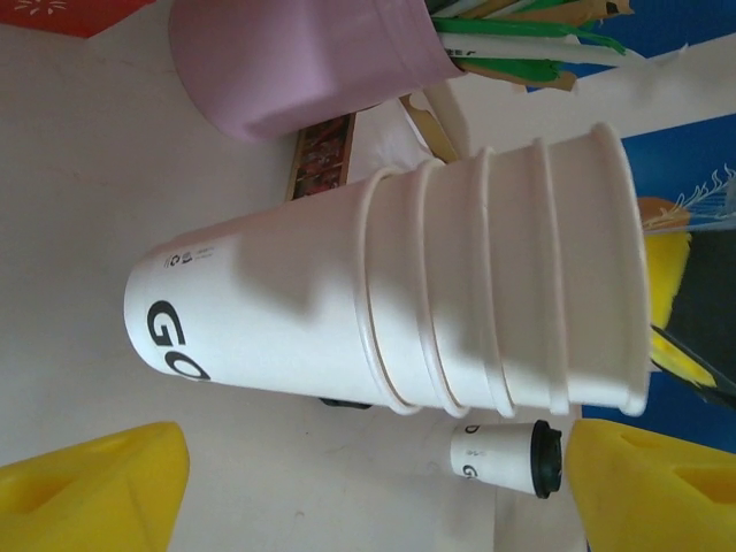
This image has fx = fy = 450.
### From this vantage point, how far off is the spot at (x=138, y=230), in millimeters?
241 mm

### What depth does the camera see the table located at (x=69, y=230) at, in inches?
8.3 in

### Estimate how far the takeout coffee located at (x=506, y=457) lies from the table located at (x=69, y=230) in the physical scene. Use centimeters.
49.9 cm

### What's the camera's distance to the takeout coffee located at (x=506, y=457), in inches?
20.9 in

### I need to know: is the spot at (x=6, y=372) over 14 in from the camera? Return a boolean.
False

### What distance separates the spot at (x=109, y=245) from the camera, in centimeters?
22.7 cm

